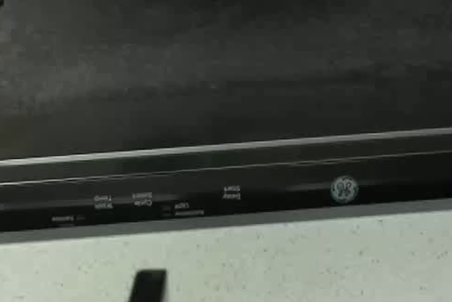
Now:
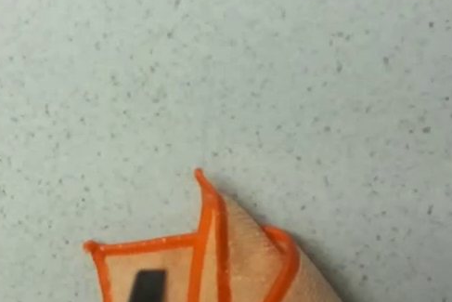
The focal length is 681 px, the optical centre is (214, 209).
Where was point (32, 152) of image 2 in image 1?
out of view
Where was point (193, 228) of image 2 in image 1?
out of view
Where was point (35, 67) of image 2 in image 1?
out of view
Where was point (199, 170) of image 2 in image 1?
out of view
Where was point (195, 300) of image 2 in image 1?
out of view
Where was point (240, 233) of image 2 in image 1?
out of view
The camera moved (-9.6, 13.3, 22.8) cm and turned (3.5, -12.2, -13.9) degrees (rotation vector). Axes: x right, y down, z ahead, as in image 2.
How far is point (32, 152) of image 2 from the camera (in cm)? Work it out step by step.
Same point in image 1: out of view, so can't triangulate
Depth ≈ 29.7 cm
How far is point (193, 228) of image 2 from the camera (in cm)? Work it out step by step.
Same point in image 1: out of view, so can't triangulate
Depth ≈ 28.6 cm
